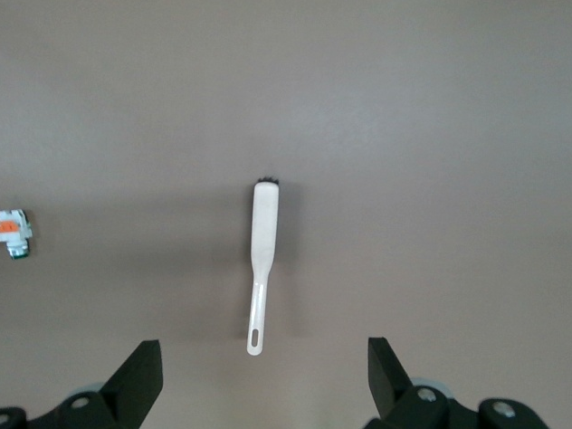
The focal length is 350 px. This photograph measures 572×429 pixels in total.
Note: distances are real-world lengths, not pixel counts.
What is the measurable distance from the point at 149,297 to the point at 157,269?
0.182ft

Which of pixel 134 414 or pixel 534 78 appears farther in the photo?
pixel 534 78

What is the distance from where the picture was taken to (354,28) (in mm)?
549

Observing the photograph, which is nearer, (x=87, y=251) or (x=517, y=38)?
(x=517, y=38)

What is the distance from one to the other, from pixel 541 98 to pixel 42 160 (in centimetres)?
83.6

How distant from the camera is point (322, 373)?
2.142 ft

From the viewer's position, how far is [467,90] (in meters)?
0.56

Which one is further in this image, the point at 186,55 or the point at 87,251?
the point at 87,251

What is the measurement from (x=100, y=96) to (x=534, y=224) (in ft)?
2.51

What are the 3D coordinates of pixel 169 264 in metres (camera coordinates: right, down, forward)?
(-0.206, 0.089, 0.621)

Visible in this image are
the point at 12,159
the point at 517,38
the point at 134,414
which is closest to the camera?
the point at 134,414

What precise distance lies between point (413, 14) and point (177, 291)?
0.60 metres

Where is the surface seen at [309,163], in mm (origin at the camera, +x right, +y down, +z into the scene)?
(40, -85, 587)

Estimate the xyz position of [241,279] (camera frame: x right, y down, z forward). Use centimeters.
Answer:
(-8.0, 11.5, 62.3)

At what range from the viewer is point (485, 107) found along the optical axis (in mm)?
566

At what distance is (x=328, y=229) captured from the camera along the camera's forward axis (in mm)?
605

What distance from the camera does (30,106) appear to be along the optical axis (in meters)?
0.58

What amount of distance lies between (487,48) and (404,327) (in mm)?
488

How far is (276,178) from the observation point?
59.2cm

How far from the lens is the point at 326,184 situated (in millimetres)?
592

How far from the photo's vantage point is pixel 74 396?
11.2 cm

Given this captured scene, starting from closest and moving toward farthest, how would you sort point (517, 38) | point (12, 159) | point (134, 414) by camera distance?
point (134, 414), point (517, 38), point (12, 159)

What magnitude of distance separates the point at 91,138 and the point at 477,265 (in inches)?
27.51
